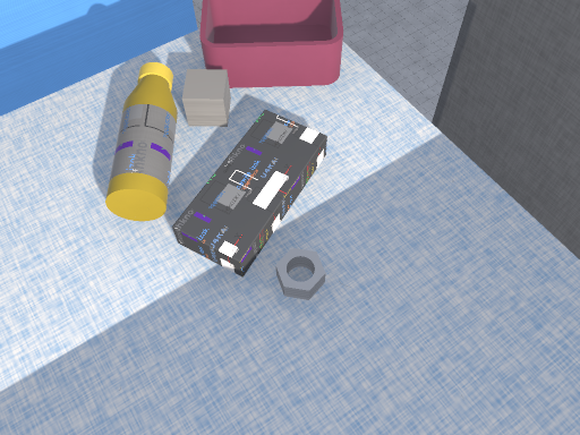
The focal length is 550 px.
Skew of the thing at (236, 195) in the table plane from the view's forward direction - 31°
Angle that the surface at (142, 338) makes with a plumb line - 90°
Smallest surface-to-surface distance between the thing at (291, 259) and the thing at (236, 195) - 0.02m
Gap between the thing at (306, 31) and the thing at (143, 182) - 0.03m
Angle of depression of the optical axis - 58°
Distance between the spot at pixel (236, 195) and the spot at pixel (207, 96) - 0.10m
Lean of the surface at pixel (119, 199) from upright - 0°
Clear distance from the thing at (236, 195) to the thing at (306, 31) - 0.05m
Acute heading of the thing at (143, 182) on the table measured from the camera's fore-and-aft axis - 0°
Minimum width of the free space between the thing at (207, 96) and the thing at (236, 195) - 0.03m
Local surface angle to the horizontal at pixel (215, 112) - 90°
